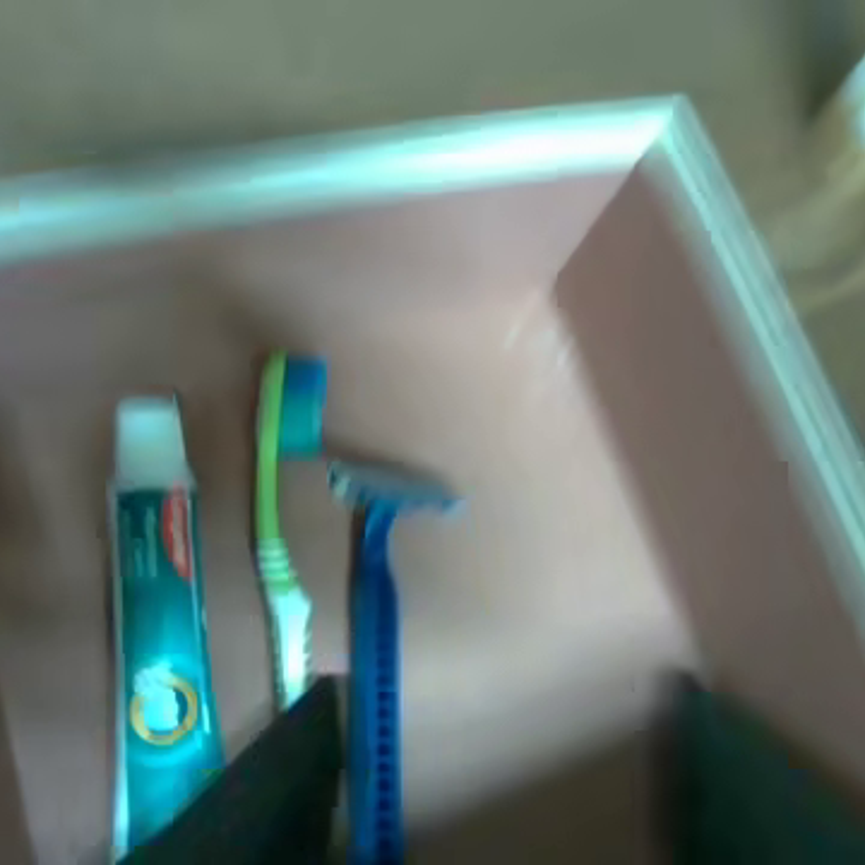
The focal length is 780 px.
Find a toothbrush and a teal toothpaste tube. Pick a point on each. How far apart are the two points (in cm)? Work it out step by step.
Toothbrush: pixel (291, 407), depth ≈ 22.7 cm
Teal toothpaste tube: pixel (169, 731), depth ≈ 18.5 cm
Gap in the image plane ≈ 8.1 cm
Depth gap = 22.7 − 18.5 = 4.2 cm
Straight-line distance = √(gap in the image plane² + depth gap²) = √(8.1² + 4.2²) = 9.1 cm
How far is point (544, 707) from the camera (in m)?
0.23
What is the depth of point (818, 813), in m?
0.06
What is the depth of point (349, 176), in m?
0.17
